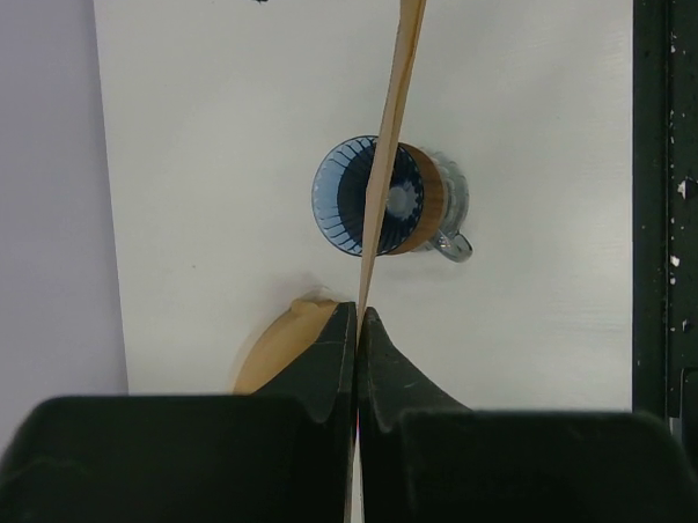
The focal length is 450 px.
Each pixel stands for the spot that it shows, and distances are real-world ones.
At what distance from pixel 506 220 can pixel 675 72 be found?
0.622 feet

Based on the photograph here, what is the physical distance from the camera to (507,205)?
18.05 inches

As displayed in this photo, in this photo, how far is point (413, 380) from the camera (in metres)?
0.087

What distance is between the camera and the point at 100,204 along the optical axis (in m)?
0.699

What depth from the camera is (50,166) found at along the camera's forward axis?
0.632 m

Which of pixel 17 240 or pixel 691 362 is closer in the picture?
pixel 691 362

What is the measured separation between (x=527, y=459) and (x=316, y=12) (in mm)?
586

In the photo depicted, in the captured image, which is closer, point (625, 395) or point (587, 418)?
point (587, 418)

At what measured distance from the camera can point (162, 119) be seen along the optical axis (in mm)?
645

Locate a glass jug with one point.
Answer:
(452, 241)

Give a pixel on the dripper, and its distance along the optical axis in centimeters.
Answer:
[353,196], 40.2 centimeters

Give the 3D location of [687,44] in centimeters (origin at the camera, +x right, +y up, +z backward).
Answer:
(29.1, 18.7, -38.2)

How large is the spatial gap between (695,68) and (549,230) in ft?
0.588

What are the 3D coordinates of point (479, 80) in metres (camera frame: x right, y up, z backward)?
(0.134, 0.185, -0.458)

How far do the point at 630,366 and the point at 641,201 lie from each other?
0.511 feet

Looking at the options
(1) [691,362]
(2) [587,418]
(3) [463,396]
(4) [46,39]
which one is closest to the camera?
(2) [587,418]

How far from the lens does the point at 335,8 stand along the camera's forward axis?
51.7 centimetres

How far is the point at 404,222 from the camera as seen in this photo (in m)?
0.416

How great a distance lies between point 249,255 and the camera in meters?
0.603
